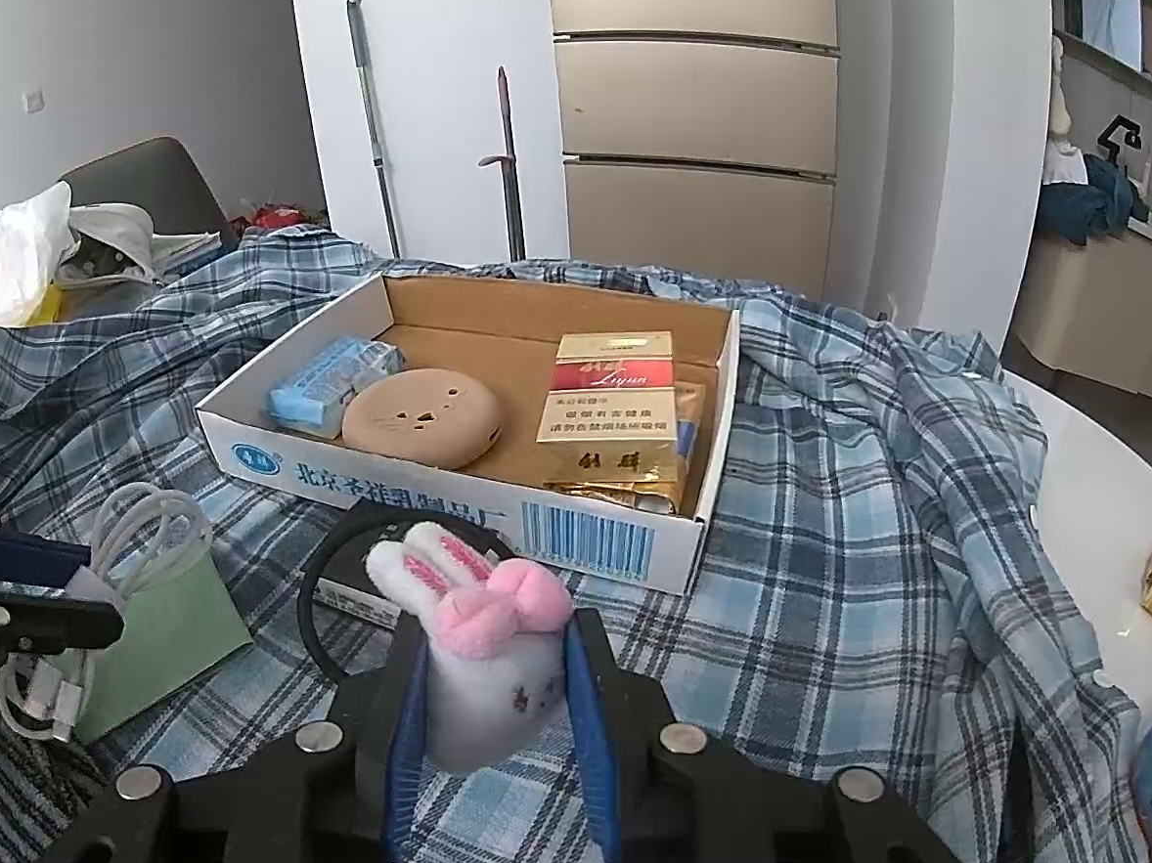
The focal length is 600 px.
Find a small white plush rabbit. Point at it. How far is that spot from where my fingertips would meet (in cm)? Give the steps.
Where the fingertips would meet: at (499, 635), depth ≈ 12.9 cm
Small white plush rabbit: at (493, 622), depth ≈ 10.4 cm
Forward = object depth − fingertip depth = 10.4 − 12.9 = -2.5 cm
Right of the fingertips ≈ -0.1 cm
Down from the fingertips ≈ -1.0 cm
Total distance = √(forward² + right² + down²) = √((-2.5)² + (-0.1)² + (-1.0)²) = 2.7 cm
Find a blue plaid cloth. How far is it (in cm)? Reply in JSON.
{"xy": [878, 609], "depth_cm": 19.4}
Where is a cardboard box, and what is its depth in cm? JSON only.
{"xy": [493, 330], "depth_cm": 38.8}
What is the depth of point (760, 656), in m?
0.19
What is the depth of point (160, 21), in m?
1.96
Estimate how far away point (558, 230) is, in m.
1.63
